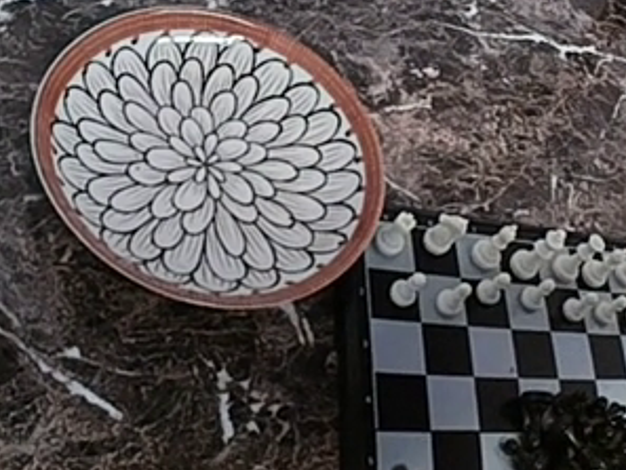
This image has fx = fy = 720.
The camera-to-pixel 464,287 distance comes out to 40.8 cm.
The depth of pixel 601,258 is 48.9 cm.
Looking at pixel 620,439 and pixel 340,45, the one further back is pixel 340,45.
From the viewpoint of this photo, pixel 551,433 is 39.7 cm away.
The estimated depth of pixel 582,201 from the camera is 54.1 cm.
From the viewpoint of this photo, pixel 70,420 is 33.3 cm away.
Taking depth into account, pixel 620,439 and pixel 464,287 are 14.4 cm apart.
